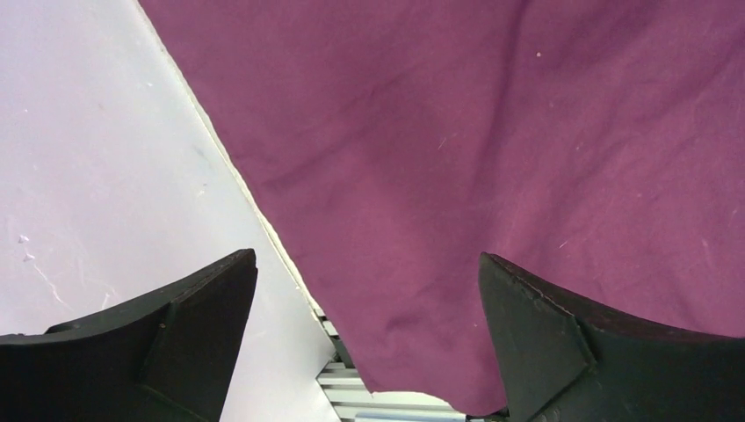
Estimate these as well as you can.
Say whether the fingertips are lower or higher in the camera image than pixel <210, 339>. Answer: The fingertips are higher in the camera image.
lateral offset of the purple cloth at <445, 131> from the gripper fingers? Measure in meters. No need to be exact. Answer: About 0.06 meters right.
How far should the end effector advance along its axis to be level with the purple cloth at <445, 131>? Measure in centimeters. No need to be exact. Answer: Around 14 centimeters forward.
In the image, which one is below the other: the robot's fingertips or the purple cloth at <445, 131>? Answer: The robot's fingertips appear below the purple cloth at <445, 131> in the image.
